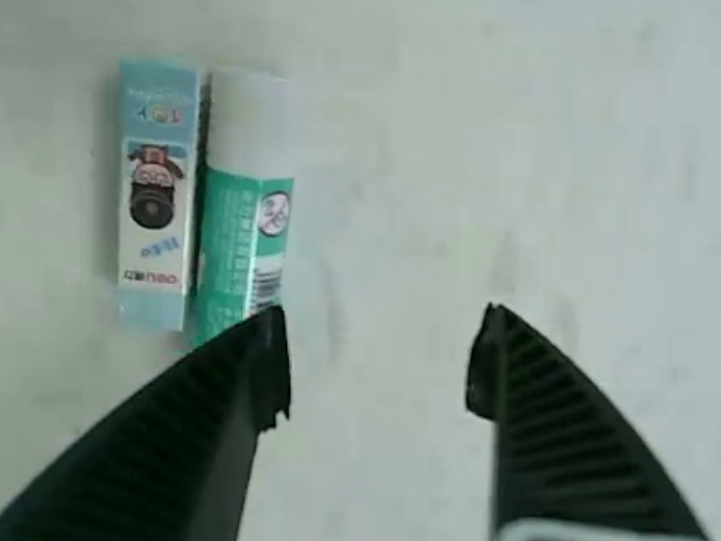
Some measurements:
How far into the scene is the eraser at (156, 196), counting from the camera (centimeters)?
16.3
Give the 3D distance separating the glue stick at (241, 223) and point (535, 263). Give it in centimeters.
7.4
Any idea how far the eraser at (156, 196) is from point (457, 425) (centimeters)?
9.8
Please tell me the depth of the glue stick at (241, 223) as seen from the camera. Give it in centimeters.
16.4
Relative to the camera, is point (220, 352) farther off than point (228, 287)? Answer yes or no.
No.
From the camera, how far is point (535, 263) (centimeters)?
18.8
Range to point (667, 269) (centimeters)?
19.0
